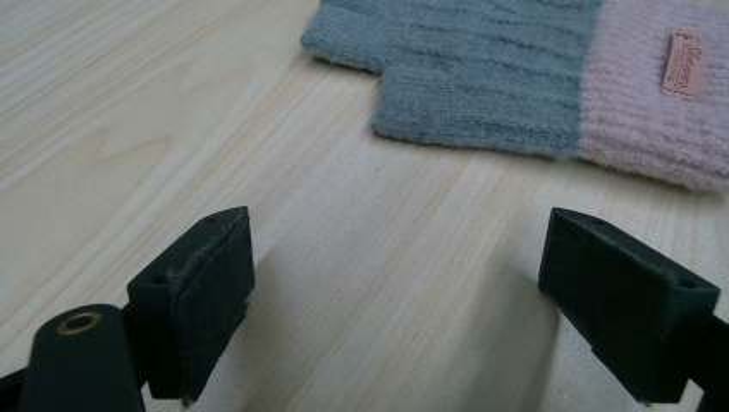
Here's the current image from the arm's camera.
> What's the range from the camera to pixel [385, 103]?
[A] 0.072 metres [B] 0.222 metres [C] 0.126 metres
[C]
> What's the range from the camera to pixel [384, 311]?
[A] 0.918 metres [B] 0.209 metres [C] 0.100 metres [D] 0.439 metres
[C]
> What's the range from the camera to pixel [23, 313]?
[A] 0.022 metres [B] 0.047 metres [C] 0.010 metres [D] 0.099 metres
[D]
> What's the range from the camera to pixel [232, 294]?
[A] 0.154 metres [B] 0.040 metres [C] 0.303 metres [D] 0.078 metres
[D]
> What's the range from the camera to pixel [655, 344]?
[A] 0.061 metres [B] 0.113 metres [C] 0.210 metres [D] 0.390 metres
[A]
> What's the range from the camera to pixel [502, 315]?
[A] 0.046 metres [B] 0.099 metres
[B]
